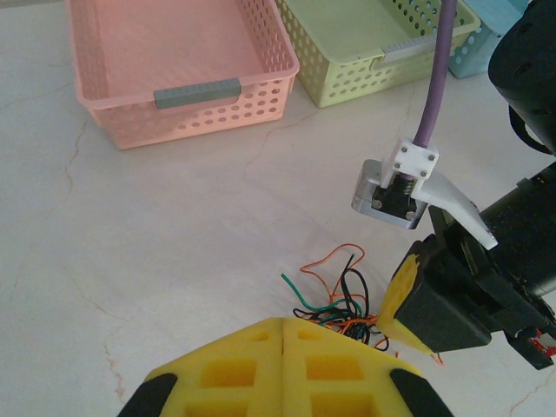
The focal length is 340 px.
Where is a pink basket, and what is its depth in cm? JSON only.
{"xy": [168, 69], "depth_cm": 42.5}
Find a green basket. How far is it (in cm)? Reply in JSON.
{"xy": [388, 35], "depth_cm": 49.1}
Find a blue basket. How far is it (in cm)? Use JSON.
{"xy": [499, 15], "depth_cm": 53.6}
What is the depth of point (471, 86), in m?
0.466
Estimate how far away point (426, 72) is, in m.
0.448
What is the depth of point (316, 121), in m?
0.415
